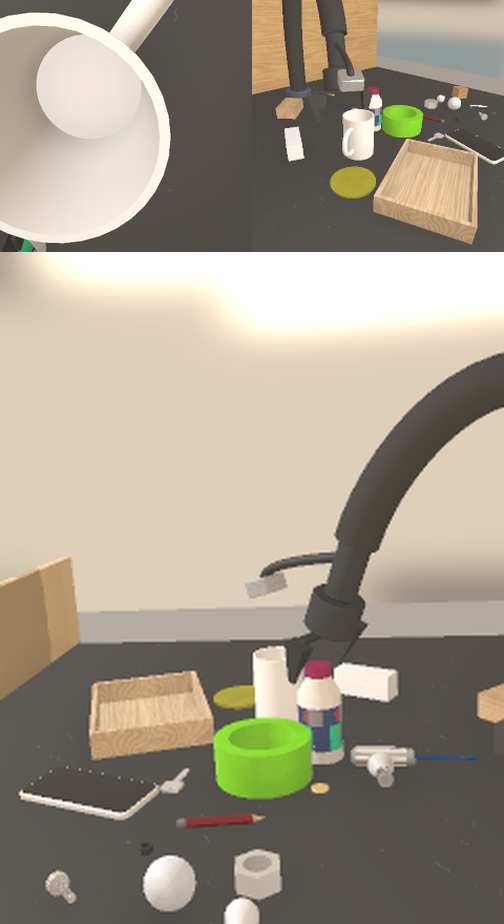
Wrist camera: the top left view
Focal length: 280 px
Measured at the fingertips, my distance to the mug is 0.082m.
